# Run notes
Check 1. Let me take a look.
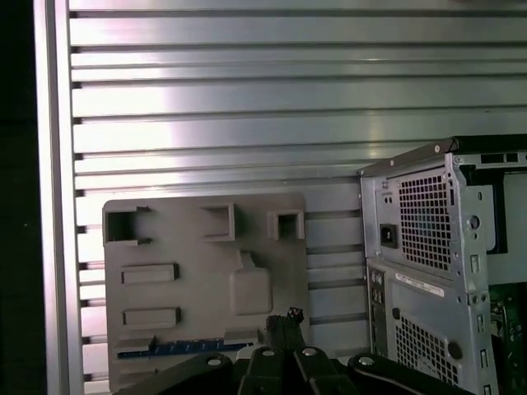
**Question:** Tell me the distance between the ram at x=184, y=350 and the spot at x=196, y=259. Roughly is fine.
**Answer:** 9 centimetres

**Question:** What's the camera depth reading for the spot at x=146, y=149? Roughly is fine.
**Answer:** 36 centimetres

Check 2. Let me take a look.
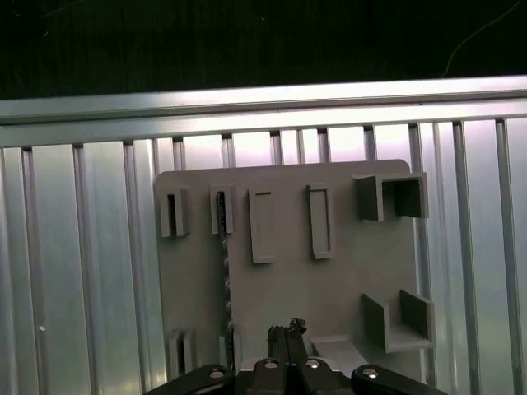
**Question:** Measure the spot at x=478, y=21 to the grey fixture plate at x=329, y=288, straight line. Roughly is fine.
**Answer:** 135 centimetres

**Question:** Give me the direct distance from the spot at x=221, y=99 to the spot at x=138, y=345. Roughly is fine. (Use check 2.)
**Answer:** 21 centimetres

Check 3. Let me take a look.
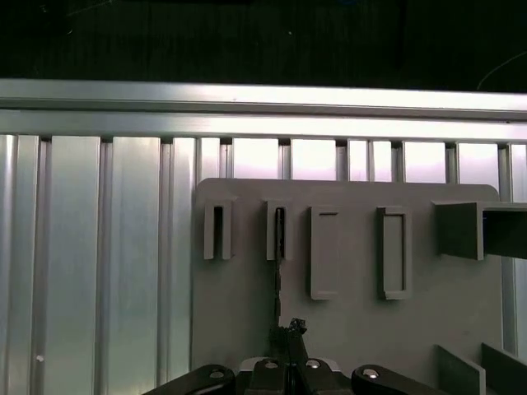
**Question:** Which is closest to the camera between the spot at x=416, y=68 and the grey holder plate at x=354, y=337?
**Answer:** the grey holder plate at x=354, y=337

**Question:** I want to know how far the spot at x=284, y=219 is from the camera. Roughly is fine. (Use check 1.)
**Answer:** 35 centimetres

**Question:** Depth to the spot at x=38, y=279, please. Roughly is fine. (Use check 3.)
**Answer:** 21 centimetres

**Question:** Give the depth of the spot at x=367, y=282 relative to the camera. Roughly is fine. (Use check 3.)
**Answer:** 21 centimetres

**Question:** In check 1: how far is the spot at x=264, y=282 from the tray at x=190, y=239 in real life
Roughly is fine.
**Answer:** 15 centimetres

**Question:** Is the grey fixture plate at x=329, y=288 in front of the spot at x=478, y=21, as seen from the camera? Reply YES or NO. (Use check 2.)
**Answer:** YES

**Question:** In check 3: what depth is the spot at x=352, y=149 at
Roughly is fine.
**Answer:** 23 centimetres

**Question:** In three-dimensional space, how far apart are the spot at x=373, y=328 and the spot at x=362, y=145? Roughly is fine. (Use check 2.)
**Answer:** 15 centimetres

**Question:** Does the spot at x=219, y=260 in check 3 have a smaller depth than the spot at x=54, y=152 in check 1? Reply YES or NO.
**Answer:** YES

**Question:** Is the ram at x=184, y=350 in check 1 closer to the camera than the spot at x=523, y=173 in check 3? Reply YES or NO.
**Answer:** NO

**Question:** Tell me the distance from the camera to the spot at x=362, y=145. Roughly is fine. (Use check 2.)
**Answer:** 27 centimetres

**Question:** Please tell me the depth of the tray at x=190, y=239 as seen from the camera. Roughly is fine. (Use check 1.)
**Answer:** 35 centimetres

